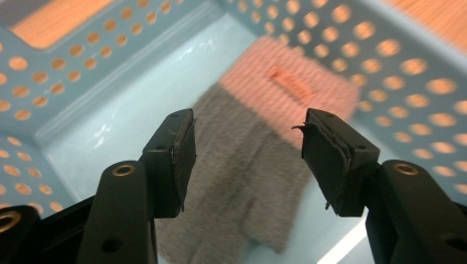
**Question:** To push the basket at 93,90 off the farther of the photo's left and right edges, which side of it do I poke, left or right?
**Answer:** Left

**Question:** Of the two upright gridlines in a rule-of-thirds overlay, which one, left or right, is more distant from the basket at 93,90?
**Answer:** Right

